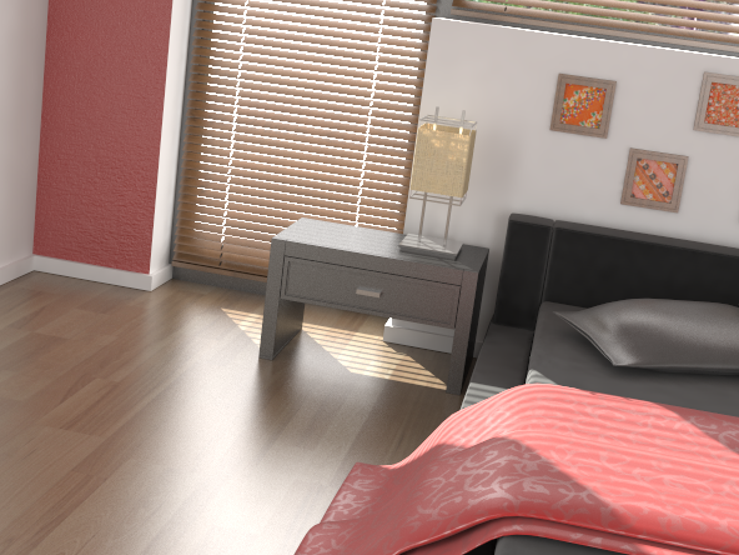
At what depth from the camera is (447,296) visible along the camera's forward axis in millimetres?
3633

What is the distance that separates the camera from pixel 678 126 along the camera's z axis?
3.79m

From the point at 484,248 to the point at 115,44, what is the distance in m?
1.62

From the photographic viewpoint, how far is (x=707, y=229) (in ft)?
12.6

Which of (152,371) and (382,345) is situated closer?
(152,371)

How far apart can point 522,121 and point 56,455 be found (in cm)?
196

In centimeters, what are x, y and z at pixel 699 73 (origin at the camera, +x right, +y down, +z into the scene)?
(113, -70, 374)

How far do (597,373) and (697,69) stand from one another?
125cm

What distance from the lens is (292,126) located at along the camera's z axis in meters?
4.35

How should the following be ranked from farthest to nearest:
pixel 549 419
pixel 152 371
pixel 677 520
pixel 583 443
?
pixel 152 371, pixel 549 419, pixel 583 443, pixel 677 520

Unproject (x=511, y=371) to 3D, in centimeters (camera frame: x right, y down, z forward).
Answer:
(43, 29, 341)

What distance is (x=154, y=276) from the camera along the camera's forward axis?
441 centimetres

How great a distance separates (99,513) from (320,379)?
1.17 metres

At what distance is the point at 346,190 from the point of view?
4357 millimetres

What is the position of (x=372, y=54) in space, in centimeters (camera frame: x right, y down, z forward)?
(1, -86, 423)

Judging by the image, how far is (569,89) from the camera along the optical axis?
383 centimetres

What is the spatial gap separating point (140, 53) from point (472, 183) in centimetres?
137

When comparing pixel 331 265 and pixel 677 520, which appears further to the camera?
pixel 331 265

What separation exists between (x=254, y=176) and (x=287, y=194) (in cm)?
15

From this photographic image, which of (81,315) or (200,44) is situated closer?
(81,315)

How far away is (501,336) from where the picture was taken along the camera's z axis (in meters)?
3.75

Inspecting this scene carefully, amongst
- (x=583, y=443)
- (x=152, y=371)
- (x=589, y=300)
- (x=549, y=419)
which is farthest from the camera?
(x=589, y=300)

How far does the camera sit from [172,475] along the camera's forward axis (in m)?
2.86
